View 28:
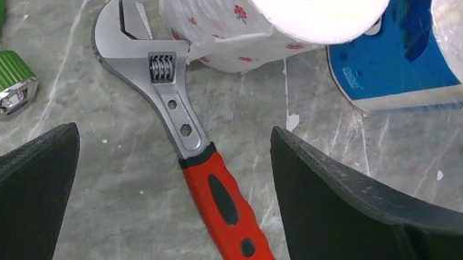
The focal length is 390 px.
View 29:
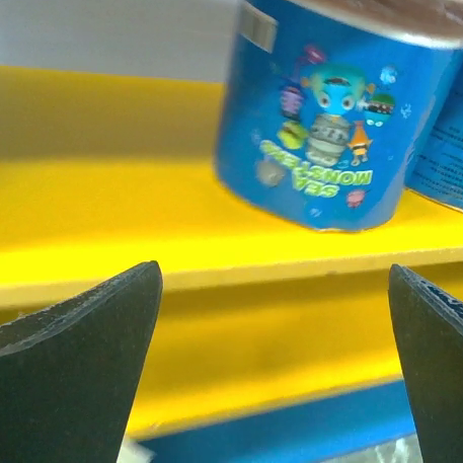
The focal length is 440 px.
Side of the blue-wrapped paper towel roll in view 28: right.
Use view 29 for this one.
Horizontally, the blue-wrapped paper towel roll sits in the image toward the right.
